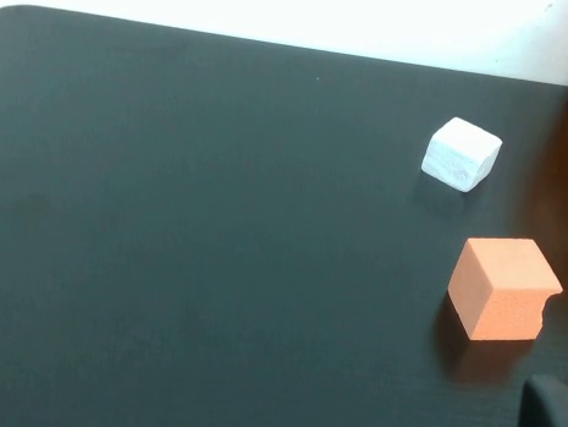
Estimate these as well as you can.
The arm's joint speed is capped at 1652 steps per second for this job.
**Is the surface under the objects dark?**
Yes, it is dark.

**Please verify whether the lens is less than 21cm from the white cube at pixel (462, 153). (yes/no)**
no

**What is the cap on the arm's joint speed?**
1652 steps per second

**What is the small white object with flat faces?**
A white cube-shaped block

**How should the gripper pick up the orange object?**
Close the jaws gently on two opposite flat sides, avoiding the notched edge.

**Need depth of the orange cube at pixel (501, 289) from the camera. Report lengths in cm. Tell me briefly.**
It's 34.5cm away.

